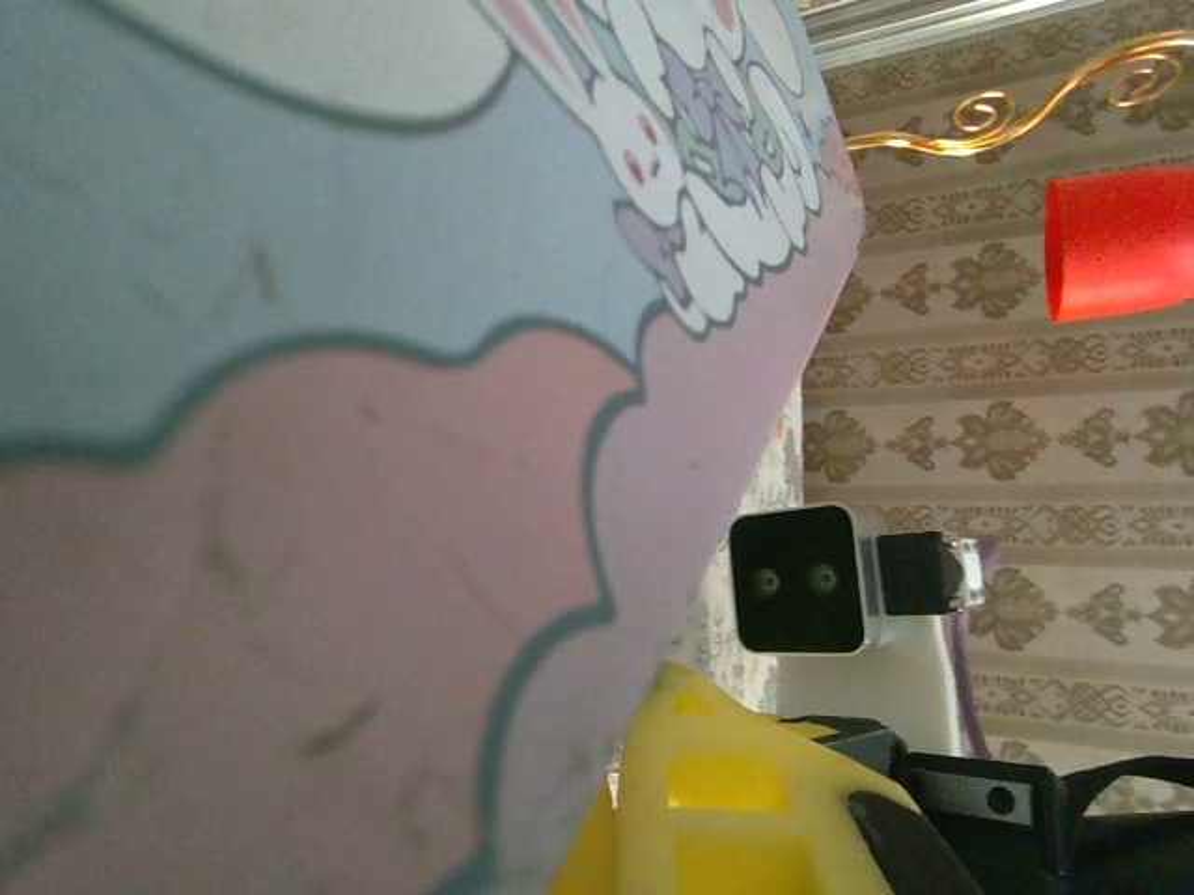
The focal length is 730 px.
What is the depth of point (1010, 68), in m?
0.642
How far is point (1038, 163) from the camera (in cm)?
62.4
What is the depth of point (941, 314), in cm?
64.4
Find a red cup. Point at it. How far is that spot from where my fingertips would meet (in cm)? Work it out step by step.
Where the fingertips would meet: pixel (617, 714), depth ~ 9.4 cm
Red cup: pixel (1122, 224), depth ~ 38.8 cm
Ahead = object depth - fingertip depth = 38.8 - 9.4 = 29.4 cm
Right of the fingertips ~ 27.9 cm
Down from the fingertips ~ -15.6 cm
Distance = sqrt(ahead**2 + right**2 + down**2) = sqrt(29.4**2 + 27.9**2 + (-15.6)**2) = 43.4 cm
